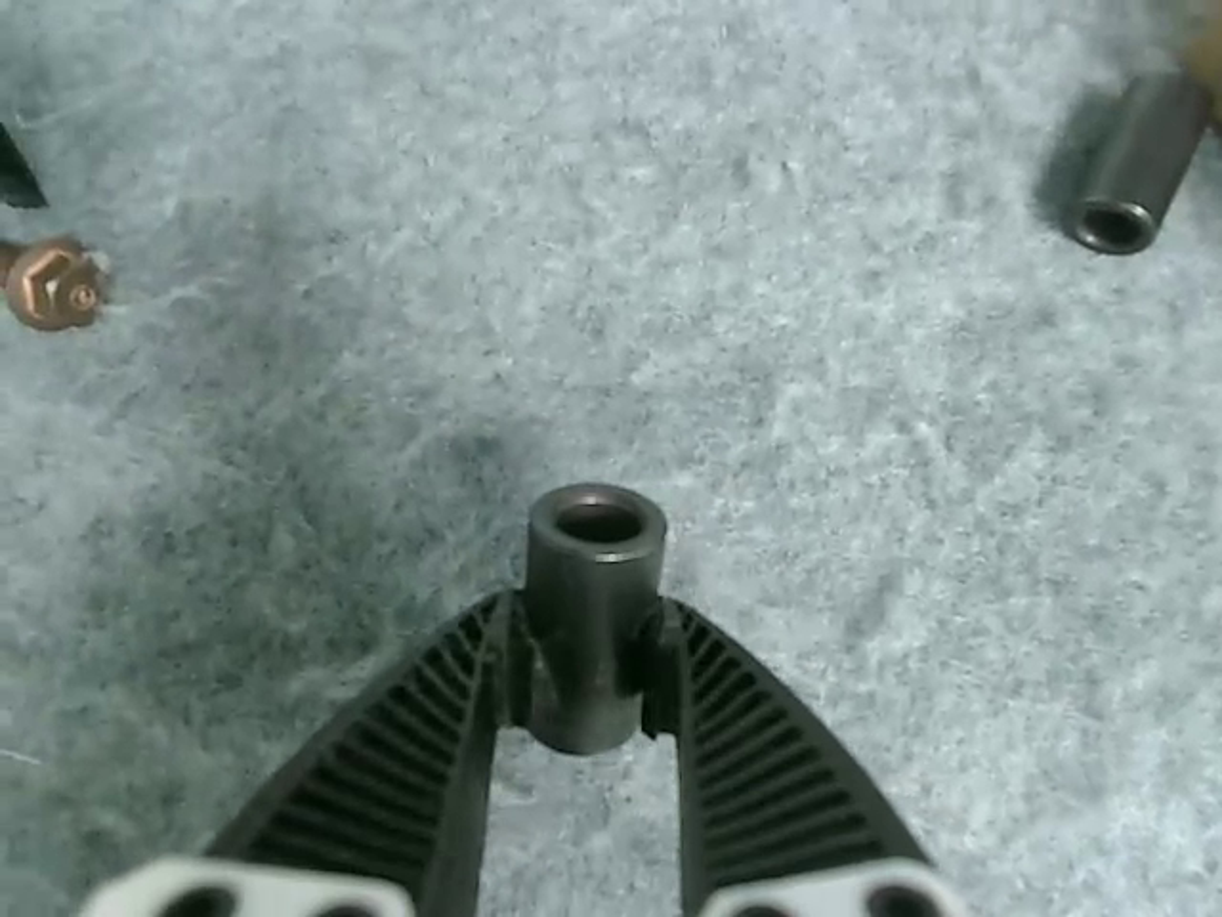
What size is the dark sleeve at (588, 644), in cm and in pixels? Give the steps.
True size ~ 4.1 cm
Opposite edges: (580, 754), (600, 483)
Size in pixels = sqrt((600 - 580)**2 + (754 - 483)**2) = 272 px
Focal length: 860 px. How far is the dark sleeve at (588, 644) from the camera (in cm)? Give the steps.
Distance = focal length * true size / size in pixels = 860 * 4.1 / 272 = 13.0 cm
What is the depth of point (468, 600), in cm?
16.8
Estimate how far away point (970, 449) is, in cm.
17.0
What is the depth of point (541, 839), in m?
0.157
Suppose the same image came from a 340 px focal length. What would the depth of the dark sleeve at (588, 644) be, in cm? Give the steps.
Distance = focal length * true size / size in pixels = 340 * 4.1 / 272 = 5.1 cm
